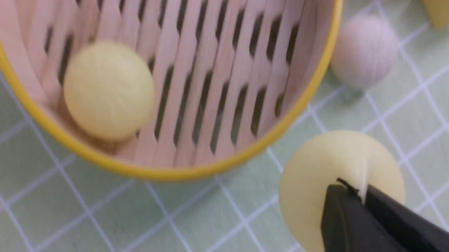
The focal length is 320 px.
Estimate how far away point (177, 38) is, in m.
0.230
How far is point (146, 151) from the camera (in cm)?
22.5
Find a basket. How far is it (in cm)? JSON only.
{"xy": [236, 53], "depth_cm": 24.0}
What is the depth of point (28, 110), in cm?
18.3
